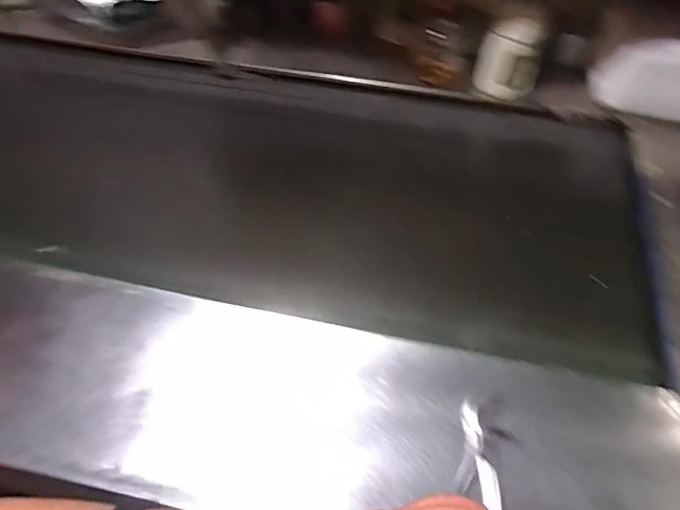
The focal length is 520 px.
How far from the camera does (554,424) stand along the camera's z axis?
21.60 inches

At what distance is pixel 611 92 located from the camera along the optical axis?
2.775ft

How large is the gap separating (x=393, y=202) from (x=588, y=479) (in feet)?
1.493

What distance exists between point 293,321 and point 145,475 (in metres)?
0.222

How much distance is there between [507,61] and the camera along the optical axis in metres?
0.843

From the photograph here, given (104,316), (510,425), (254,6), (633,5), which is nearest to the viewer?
(510,425)

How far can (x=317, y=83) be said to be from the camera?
0.899 m

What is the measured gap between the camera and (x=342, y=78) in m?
0.879

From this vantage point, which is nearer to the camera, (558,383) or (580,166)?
(558,383)

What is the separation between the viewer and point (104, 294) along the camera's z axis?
639 mm

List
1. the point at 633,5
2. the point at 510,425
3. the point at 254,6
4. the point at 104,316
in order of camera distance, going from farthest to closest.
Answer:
the point at 254,6 → the point at 633,5 → the point at 104,316 → the point at 510,425

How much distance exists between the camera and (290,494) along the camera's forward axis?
0.539 metres

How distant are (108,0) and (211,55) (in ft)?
0.790

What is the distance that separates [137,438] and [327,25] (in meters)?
0.804

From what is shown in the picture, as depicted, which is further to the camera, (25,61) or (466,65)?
(25,61)

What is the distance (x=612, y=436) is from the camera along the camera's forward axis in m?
0.533

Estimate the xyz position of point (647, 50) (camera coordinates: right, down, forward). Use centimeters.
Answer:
(47.4, -31.6, 78.4)

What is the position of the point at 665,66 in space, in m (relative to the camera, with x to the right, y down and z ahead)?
(0.509, -0.295, 0.795)

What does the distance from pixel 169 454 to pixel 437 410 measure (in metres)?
0.291

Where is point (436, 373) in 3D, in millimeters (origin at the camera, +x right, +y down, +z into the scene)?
(109, 133, 584)

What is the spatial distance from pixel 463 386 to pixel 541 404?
0.084m

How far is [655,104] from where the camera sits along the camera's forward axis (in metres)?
0.840
